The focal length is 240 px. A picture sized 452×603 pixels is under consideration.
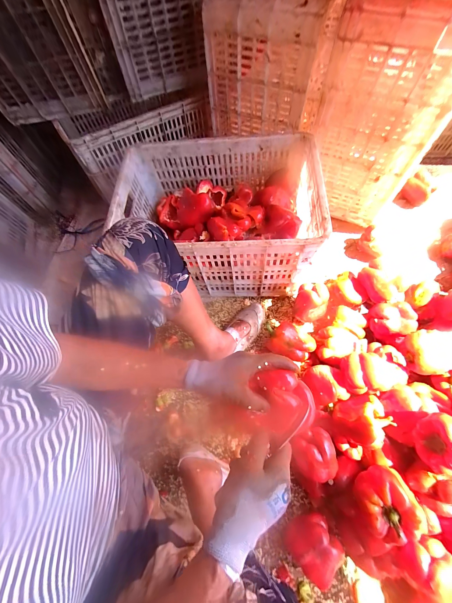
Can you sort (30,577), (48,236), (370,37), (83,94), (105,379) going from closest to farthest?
1. (30,577)
2. (105,379)
3. (370,37)
4. (83,94)
5. (48,236)

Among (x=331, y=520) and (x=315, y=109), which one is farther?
(x=315, y=109)

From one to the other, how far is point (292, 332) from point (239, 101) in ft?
2.213

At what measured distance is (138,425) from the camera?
2.071 feet

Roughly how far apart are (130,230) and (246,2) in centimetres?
58.9

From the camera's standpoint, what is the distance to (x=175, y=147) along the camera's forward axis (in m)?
0.677

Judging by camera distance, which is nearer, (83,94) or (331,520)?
(331,520)

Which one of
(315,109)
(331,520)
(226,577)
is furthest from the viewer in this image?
(315,109)

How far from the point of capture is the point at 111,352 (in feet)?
1.180

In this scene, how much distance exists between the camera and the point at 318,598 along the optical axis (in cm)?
50.5

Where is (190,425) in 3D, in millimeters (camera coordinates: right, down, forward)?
(-98, 337, 643)

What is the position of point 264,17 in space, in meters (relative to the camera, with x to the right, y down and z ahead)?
(0.084, -0.628, 0.521)

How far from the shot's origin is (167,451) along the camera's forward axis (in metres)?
0.614

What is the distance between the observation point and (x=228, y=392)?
33.3 centimetres

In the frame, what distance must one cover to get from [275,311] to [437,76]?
63.3 centimetres

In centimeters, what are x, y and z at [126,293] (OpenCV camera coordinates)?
(-17.3, -1.3, 40.9)

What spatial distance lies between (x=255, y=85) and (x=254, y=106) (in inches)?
2.81

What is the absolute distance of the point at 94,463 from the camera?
0.305 meters

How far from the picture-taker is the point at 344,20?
0.472 m

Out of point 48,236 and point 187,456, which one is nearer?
point 187,456

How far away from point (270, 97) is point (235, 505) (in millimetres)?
845

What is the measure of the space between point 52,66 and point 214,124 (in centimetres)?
46.9

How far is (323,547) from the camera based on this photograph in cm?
47.2
